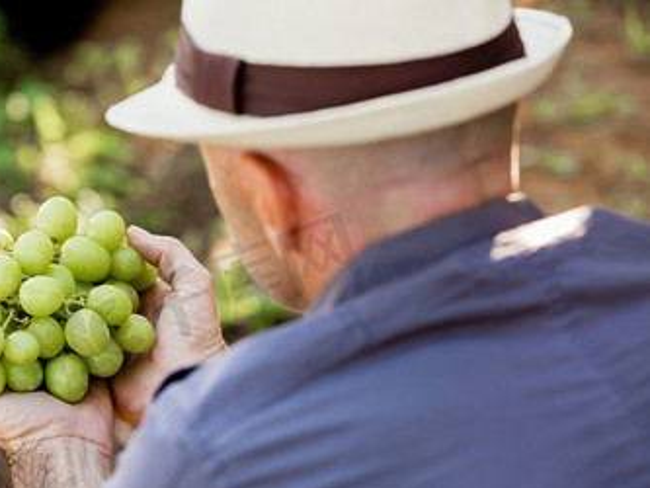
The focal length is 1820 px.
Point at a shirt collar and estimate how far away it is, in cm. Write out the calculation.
Pixel: (424, 246)
Edge pixels: (309, 311), (529, 202)
Span in pixels = sqrt((529 - 309)^2 + (311 - 202)^2) = 246 px
True span: about 14.1 cm
Distance = focal length * true span / span in pixels = 1820 * 14.1 / 246 = 104.3 cm
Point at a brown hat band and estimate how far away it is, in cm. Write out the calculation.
Pixel: (323, 81)
Edge pixels: (178, 84), (522, 53)
Span in pixels = sqrt((522 - 178)^2 + (84 - 53)^2) = 345 px
True span: about 20.4 cm
Distance = focal length * true span / span in pixels = 1820 * 20.4 / 345 = 107.6 cm
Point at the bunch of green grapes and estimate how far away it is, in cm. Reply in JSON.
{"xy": [49, 309], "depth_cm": 131.5}
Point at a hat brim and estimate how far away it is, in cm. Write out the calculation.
Pixel: (354, 118)
Edge pixels: (108, 122), (553, 67)
Span in pixels = sqrt((553 - 108)^2 + (122 - 67)^2) = 448 px
True span: about 25.9 cm
Distance = focal length * true span / span in pixels = 1820 * 25.9 / 448 = 105.2 cm
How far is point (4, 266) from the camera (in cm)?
132.5
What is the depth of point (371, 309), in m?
0.993
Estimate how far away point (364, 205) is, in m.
1.048
